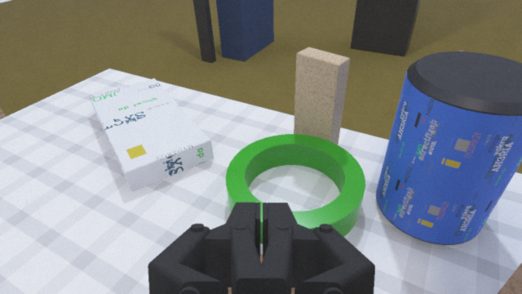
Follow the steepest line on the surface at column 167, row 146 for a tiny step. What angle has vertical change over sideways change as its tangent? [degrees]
0

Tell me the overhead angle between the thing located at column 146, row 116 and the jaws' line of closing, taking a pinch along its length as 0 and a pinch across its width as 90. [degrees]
57

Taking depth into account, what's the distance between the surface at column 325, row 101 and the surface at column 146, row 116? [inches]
7

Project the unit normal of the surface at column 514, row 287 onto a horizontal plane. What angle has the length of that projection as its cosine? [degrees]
0

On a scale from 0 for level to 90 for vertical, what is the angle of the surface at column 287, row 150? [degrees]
90

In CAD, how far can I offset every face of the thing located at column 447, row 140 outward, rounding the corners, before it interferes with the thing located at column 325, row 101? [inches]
2

